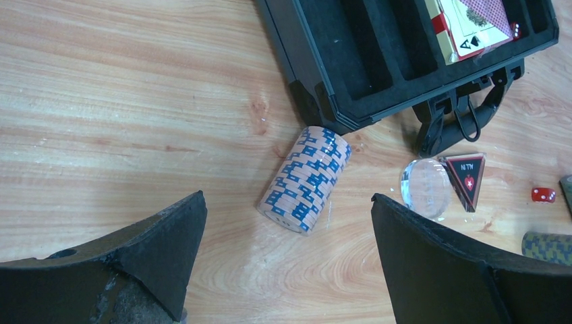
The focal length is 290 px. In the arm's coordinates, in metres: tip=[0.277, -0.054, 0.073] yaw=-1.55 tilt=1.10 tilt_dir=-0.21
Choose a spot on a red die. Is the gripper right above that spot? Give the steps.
Red die: pixel (543, 194)
Going straight down, the gripper lands at: (261, 201)
Gap right in the picture: about 0.368 m
Gap up in the picture: about 0.016 m
Picture right, in the arm's axes = (cos(yaw), sin(yaw)) = (cos(-1.55), sin(-1.55)) = (0.021, -1.000)
Picture up, in the arm's axes = (-sin(yaw), cos(yaw)) = (1.000, 0.021)
Move = gap right * picture right + gap up * picture up = 0.368 * (0.021, -1.000) + 0.016 * (1.000, 0.021) = (0.024, -0.368) m
New position = tip + move = (0.277, -0.054) + (0.024, -0.368) = (0.301, -0.422) m
Distance to move = sqrt(0.024^2 + (-0.368)^2) = 0.369 m
Lined up (within 0.02 m)? 0.369 >= 0.02, so no
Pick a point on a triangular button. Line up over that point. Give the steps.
Triangular button: pixel (463, 165)
Going straight down, the gripper lands at: (261, 201)
Gap right in the picture: about 0.226 m
Gap up in the picture: about 0.041 m
Picture right, in the arm's axes = (cos(yaw), sin(yaw)) = (cos(-1.55), sin(-1.55)) = (0.021, -1.000)
Picture up, in the arm's axes = (-sin(yaw), cos(yaw)) = (1.000, 0.021)
Move = gap right * picture right + gap up * picture up = 0.226 * (0.021, -1.000) + 0.041 * (1.000, 0.021) = (0.046, -0.225) m
New position = tip + move = (0.277, -0.054) + (0.046, -0.225) = (0.323, -0.279) m
Distance to move = sqrt(0.046^2 + (-0.225)^2) = 0.230 m
Lined up before the move (within 0.02 m)? 0.230 >= 0.02, so no
